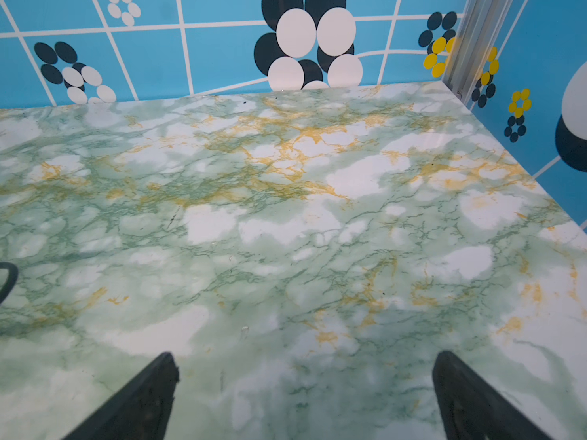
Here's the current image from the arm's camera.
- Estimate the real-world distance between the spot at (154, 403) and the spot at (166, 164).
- It comes to 235mm.
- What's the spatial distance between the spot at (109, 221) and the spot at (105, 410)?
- The distance is about 197mm.
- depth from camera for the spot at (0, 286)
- Maybe 196mm.
